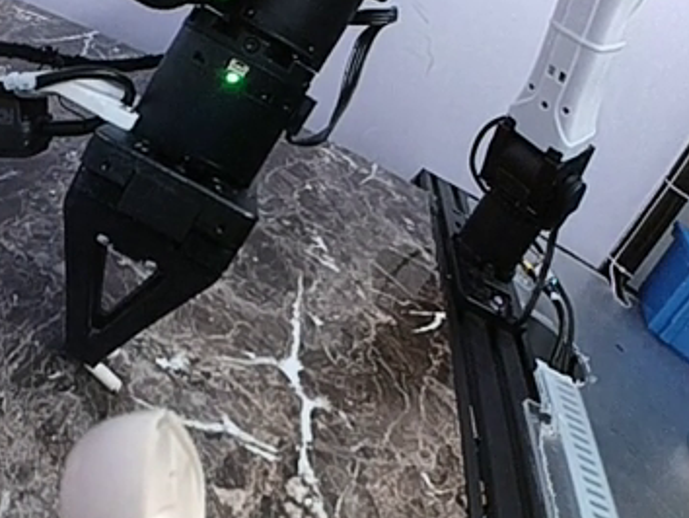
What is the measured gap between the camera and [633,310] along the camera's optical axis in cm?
79.2

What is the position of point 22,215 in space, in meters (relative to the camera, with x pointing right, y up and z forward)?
(-0.180, 0.027, 0.346)

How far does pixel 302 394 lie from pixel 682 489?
344 mm

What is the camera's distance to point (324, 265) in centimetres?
47.3

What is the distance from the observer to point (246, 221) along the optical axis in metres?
0.228

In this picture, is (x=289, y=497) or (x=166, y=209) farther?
(x=289, y=497)

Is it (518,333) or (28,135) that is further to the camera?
(518,333)

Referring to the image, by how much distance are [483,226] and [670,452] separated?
25.9 cm

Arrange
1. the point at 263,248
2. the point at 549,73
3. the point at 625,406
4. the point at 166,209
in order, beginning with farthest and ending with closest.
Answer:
the point at 625,406, the point at 549,73, the point at 263,248, the point at 166,209

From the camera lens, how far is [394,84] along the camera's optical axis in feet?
2.541

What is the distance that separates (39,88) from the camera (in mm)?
238

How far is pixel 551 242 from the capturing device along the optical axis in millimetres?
580

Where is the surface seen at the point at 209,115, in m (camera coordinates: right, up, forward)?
(-0.048, 0.052, 0.233)

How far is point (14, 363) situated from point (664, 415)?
0.555 metres

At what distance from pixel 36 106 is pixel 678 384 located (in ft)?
2.220

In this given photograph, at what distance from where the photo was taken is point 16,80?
23.2cm

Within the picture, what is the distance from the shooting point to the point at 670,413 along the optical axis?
58.2 cm

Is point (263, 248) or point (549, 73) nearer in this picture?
point (263, 248)

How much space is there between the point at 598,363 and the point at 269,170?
0.345 meters

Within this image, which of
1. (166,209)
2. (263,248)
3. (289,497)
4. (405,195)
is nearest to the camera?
(166,209)

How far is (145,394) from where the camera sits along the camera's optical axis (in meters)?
0.285

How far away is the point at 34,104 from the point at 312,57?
11.2 cm

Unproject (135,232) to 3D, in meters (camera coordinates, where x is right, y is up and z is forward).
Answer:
(-0.077, 0.010, 0.238)
